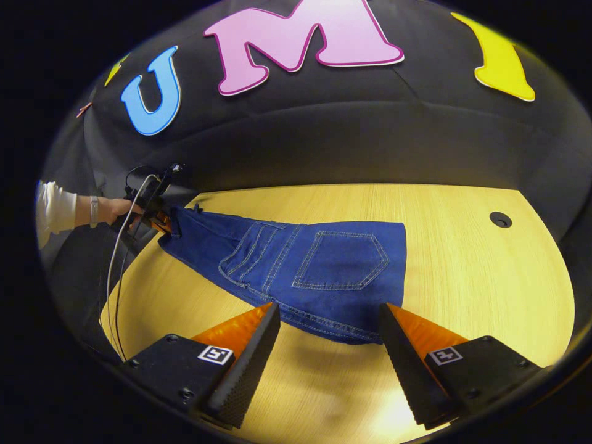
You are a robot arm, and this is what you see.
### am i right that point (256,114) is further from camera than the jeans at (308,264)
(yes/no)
yes

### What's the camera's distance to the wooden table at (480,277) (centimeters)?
about 18.7 cm

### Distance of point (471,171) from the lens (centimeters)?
about 29.7 cm

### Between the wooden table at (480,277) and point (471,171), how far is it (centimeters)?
about 27.8 cm

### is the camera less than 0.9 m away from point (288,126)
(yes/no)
yes

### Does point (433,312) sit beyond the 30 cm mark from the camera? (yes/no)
no

